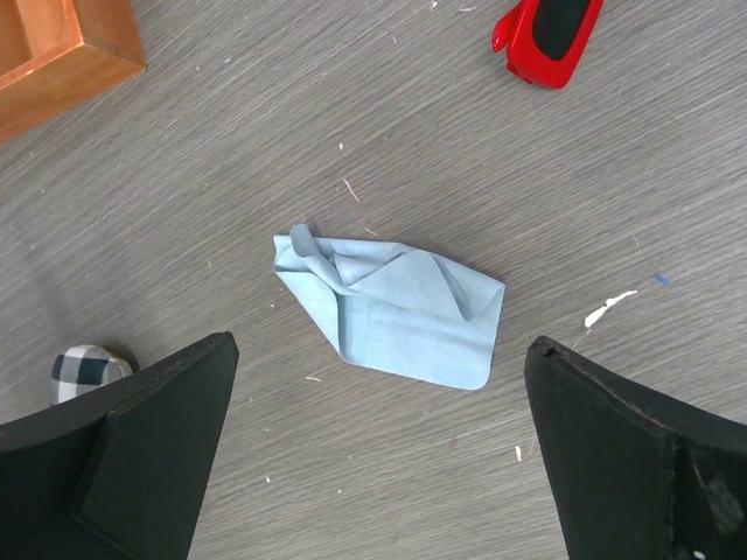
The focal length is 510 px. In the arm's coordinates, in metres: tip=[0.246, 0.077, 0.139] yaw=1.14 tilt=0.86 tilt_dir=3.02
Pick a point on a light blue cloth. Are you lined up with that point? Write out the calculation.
Light blue cloth: at (404, 309)
Going straight down, the gripper lands at: (458, 305)
Gap right in the picture ≈ -0.031 m
Gap up in the picture ≈ -0.003 m
Picture right, in the arm's axes = (cos(yaw), sin(yaw)) = (cos(1.14), sin(1.14)) = (0.418, 0.909)
Picture up, in the arm's axes = (-sin(yaw), cos(yaw)) = (-0.909, 0.418)
Move = gap right × picture right + gap up × picture up = -0.031 × (0.418, 0.909) + (-0.003) × (-0.909, 0.418) = (-0.010, -0.029) m
Goal = tip + move = (0.246, 0.077) + (-0.010, -0.029) = (0.236, 0.048) m
Length of the move = √((-0.010)² + (-0.029)²) = 0.031 m
Lined up (within 0.02 m)? 0.031 ≥ 0.02, so no
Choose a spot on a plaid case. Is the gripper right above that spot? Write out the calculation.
Plaid case: at (88, 368)
Going straight down, the gripper lands at: (458, 305)
Gap right in the picture ≈ -0.230 m
Gap up in the picture ≈ -0.045 m
Picture right, in the arm's axes = (cos(yaw), sin(yaw)) = (cos(1.14), sin(1.14)) = (0.418, 0.909)
Picture up, in the arm's axes = (-sin(yaw), cos(yaw)) = (-0.909, 0.418)
Move = gap right × picture right + gap up × picture up = -0.230 × (0.418, 0.909) + (-0.045) × (-0.909, 0.418) = (-0.055, -0.228) m
Goal = tip + move = (0.246, 0.077) + (-0.055, -0.228) = (0.191, -0.151) m
Length of the move = √((-0.055)² + (-0.228)²) = 0.235 m
Lined up (within 0.02 m)? 0.235 ≥ 0.02, so no
